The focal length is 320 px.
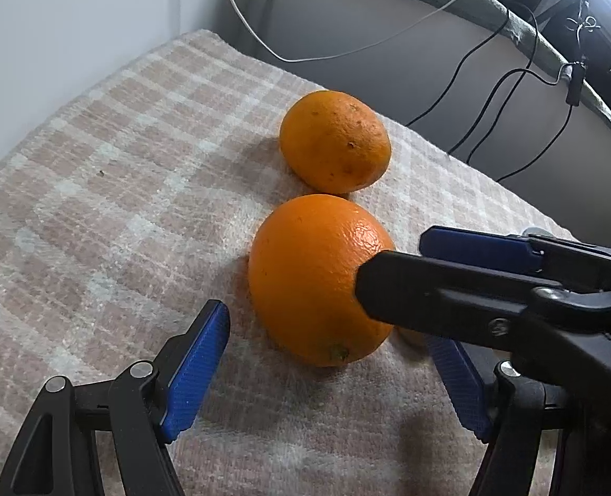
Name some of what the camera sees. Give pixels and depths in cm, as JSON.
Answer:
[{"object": "large smooth orange", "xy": [317, 280], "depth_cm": 10.8}, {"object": "checked cloth", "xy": [86, 206], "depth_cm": 13.8}]

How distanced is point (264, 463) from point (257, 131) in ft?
0.685

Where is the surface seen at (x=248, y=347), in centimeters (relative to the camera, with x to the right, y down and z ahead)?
(-2.5, 4.3, 13.5)

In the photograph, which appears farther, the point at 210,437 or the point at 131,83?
the point at 131,83

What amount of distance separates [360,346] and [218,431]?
65mm

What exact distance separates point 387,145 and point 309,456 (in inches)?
7.16

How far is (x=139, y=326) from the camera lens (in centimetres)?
12.0

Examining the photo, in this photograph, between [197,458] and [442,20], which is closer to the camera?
[197,458]

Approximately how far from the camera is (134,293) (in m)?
0.127

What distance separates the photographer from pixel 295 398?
12.9 cm

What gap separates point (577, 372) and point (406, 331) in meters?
0.123

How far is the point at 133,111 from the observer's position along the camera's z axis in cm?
18.8

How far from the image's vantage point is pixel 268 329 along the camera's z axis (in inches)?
4.71

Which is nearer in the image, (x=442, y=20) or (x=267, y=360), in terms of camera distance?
(x=267, y=360)

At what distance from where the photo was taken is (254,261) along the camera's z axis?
124 millimetres

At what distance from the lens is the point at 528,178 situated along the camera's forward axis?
1.525 feet

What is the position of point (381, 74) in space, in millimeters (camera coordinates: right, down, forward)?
(108, -250, 410)

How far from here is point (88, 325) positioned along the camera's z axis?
11.0cm
